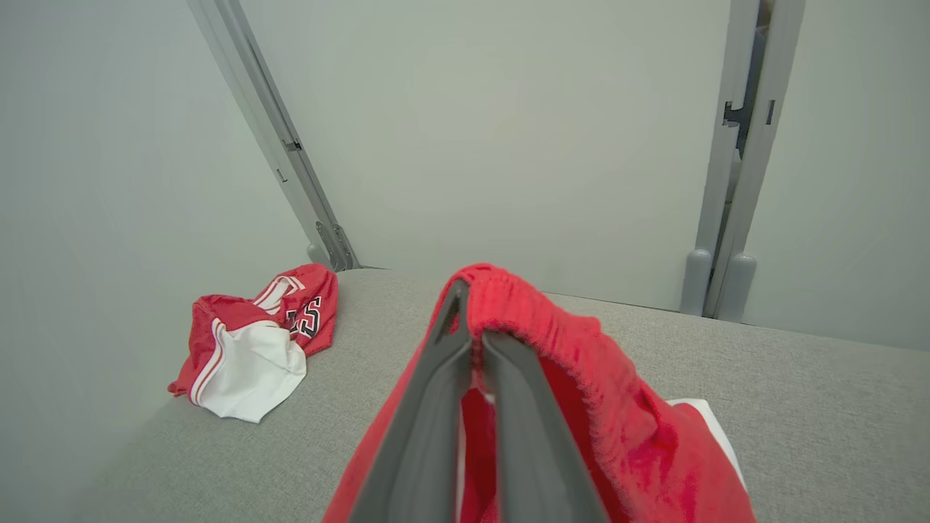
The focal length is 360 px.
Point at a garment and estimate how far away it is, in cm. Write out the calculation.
Pixel: (256, 336)
Endpoints: (192, 316), (313, 353)
Span in pixels = sqrt((313 - 192)^2 + (353 - 316)^2) = 127 px
Actual span ≈ 14.3 cm
Depth = focal length * actual span / span in pixels = 360 * 14.3 / 127 = 40.5 cm
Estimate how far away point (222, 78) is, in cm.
76.5
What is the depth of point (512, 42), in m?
0.600
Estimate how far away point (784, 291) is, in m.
0.625
